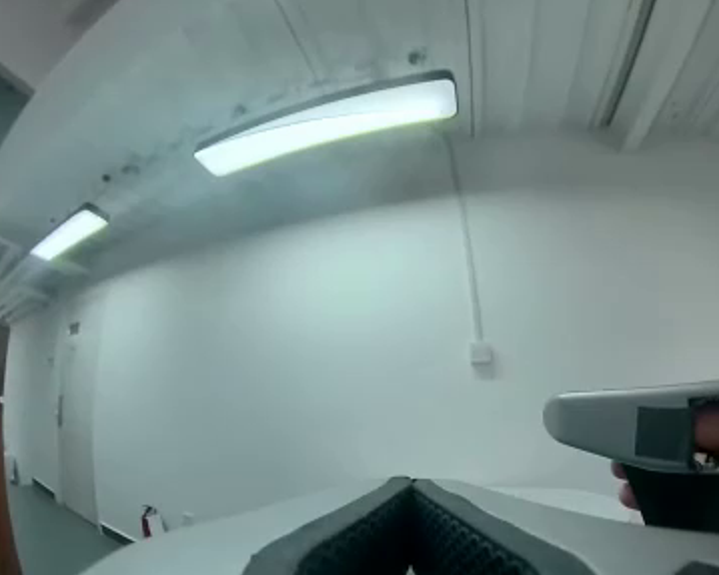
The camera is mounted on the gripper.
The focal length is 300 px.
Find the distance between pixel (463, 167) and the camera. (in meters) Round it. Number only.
1.6

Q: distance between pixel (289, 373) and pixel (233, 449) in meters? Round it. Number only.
0.6

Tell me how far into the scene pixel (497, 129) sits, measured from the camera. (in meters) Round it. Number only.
1.6

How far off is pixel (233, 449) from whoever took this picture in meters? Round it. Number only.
1.5

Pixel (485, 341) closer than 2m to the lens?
Yep.

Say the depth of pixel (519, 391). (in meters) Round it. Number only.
1.1

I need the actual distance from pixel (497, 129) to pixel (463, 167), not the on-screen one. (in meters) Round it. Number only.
0.3

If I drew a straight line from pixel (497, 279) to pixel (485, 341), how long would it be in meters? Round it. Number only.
0.3

